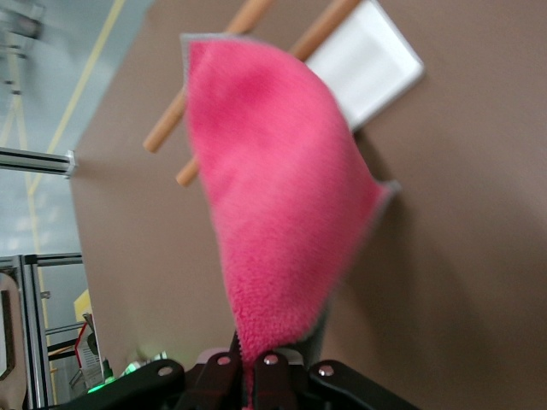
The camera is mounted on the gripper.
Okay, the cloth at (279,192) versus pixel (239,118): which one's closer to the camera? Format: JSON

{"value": "cloth at (279,192)"}

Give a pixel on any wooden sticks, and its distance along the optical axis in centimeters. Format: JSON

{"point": [173, 118], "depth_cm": 32.0}

